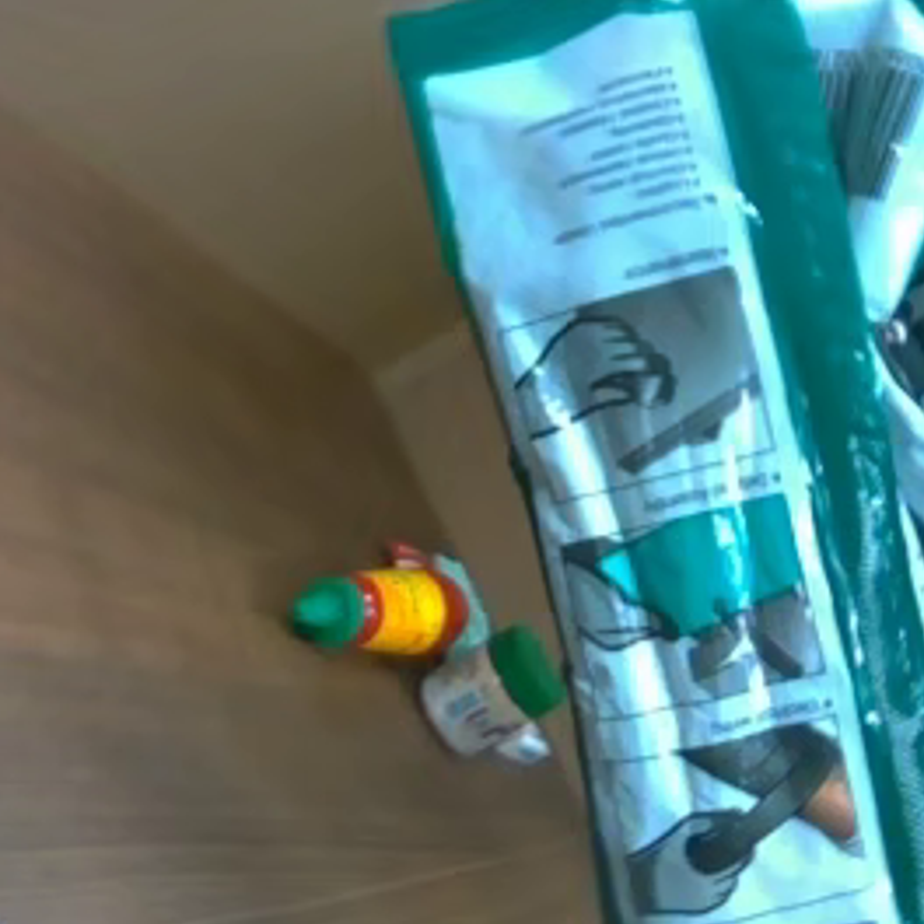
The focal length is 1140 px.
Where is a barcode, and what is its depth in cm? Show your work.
Pixel: (873, 78)
Edge pixels: (878, 50), (878, 197)
Size in the image = 197 - 50 = 147 px
Real size ≈ 2.9 cm
Depth = focal length × real size / size in the image = 1140 × 2.9 / 147 = 22.5 cm
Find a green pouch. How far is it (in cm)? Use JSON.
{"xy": [694, 173], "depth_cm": 23.3}
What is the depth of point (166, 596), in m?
0.556
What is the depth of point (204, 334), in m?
0.782
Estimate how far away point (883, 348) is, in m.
0.243
